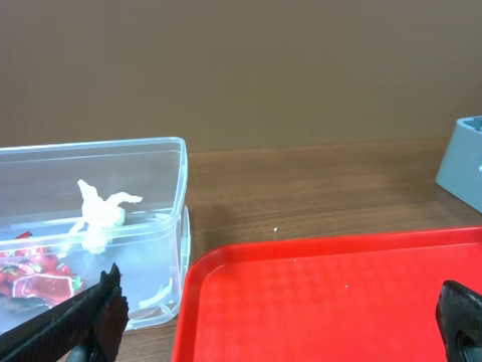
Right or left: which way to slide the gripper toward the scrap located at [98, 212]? left
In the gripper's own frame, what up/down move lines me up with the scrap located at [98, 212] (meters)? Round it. down: 0.13 meters
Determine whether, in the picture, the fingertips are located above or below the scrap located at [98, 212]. below
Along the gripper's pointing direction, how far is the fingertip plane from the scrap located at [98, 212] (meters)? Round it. 0.25 meters
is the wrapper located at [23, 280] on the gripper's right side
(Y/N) N
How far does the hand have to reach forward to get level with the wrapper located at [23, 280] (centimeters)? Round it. 11 centimeters
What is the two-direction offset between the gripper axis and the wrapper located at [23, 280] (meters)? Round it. left: 0.19 meters, down: 0.10 meters
